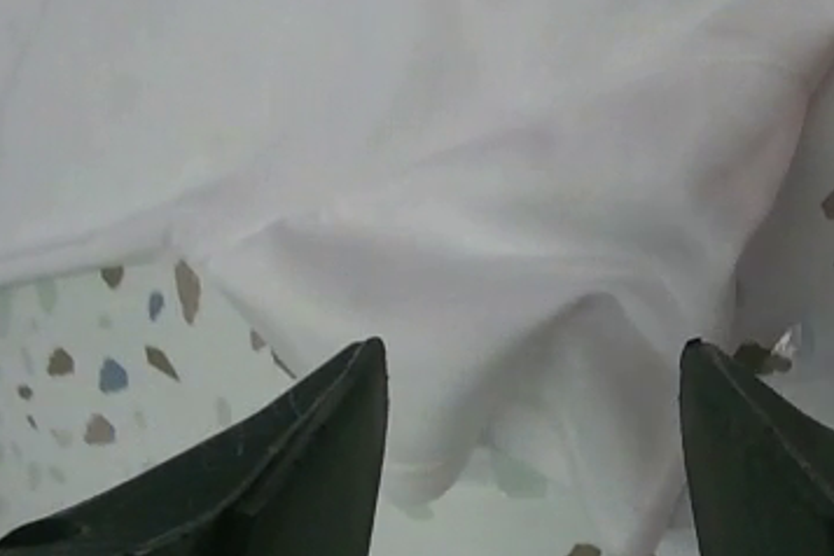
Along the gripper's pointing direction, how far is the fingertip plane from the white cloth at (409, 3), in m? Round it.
About 0.11 m
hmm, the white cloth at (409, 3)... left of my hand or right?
Left
